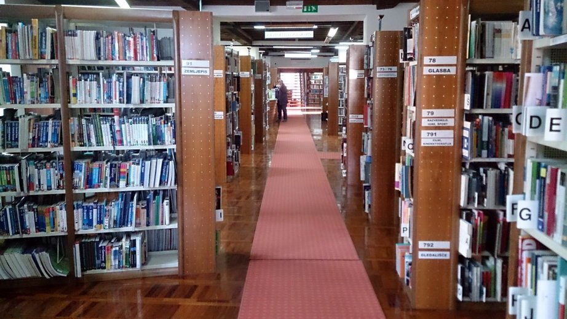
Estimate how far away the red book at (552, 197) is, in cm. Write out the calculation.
Edge pixels: (552, 166), (548, 235)
True size: about 27.2 cm
Size in the image = sqrt((552 - 548)^2 + (235 - 166)^2) = 69 px
Focal length: about 510 px
Distance from the camera = focal length * true size / size in the image = 510 * 27.2 / 69 = 201.0 cm
